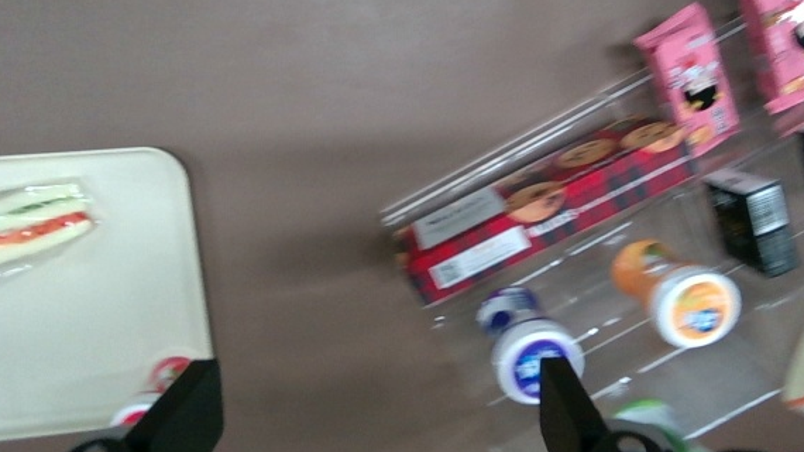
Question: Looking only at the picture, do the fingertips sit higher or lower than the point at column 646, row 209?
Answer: lower

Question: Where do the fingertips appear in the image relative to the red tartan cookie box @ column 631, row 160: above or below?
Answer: below

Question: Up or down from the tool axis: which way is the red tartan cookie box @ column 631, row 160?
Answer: up

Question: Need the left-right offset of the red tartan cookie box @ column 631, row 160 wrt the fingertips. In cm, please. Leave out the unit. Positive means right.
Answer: 16.6

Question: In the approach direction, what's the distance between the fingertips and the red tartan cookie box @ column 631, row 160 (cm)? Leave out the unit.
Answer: 25.7

